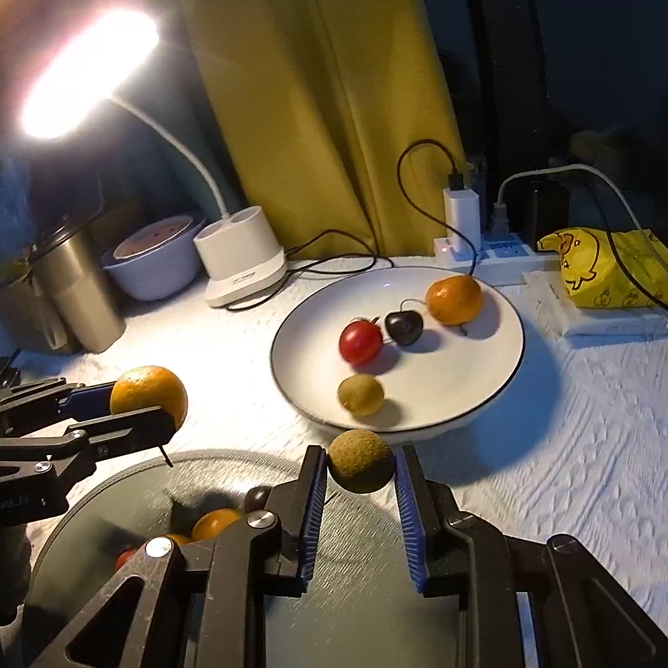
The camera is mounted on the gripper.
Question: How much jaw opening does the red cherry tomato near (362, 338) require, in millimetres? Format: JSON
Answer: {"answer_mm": 32}

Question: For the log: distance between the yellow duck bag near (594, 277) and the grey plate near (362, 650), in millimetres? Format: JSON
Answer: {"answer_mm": 282}

